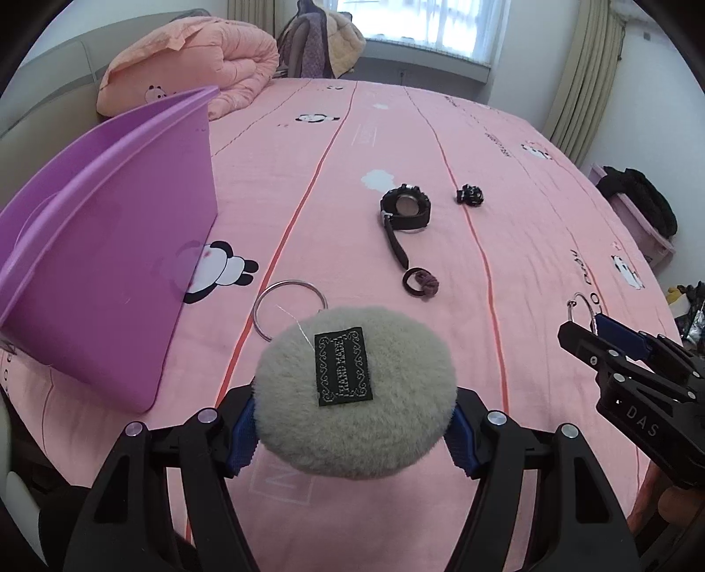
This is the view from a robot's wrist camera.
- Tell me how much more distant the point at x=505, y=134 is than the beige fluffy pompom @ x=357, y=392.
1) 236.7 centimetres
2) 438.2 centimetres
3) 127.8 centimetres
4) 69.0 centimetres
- 4)
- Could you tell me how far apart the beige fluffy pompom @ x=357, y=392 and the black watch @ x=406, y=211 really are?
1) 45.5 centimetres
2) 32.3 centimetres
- 2)
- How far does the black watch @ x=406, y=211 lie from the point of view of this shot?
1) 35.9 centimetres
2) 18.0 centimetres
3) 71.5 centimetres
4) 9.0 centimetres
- 1)
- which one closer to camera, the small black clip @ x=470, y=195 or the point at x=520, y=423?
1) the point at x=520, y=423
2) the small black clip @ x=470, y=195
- 1)
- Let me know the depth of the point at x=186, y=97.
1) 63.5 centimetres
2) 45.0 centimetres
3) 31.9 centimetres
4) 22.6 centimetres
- 4)
